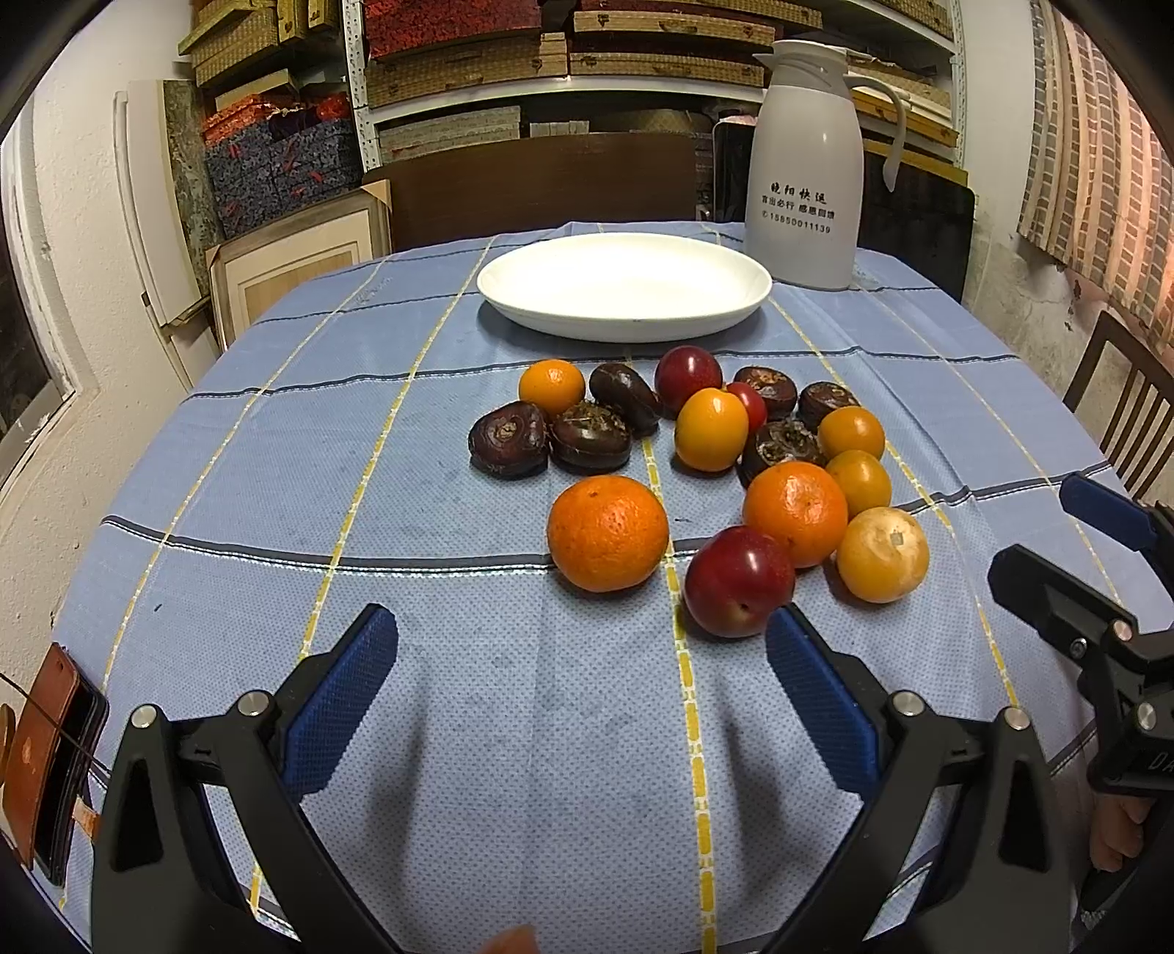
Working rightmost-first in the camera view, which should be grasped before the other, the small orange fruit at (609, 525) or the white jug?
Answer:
The white jug.
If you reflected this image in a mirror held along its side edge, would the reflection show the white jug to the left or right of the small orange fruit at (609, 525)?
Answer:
Left.
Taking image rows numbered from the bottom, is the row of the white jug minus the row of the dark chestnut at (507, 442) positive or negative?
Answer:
Positive.
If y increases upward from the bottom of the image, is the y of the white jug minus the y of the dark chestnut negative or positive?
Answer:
Positive.
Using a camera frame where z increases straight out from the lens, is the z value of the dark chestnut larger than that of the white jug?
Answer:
No.
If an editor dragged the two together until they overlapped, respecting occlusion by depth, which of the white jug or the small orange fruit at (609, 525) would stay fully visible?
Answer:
The small orange fruit.
